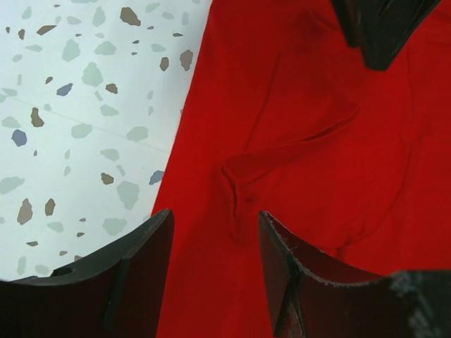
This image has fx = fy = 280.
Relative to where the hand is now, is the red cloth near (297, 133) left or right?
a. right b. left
a. right
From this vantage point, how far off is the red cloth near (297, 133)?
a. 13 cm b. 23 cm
b. 23 cm
